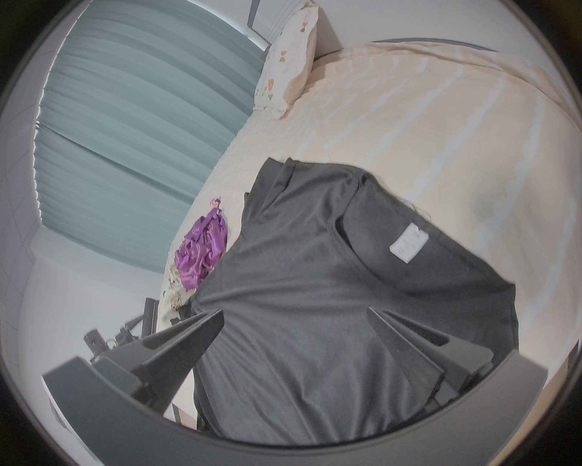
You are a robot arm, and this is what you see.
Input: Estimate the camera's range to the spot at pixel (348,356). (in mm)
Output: About 118 mm
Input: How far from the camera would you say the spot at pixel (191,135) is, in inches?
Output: About 46.0 in
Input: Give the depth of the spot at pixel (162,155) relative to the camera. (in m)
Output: About 1.180 m
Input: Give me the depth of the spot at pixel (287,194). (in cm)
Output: About 27.1 cm
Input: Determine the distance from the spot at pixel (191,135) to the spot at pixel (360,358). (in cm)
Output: About 176.8 cm
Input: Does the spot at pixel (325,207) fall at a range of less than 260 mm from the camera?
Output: Yes
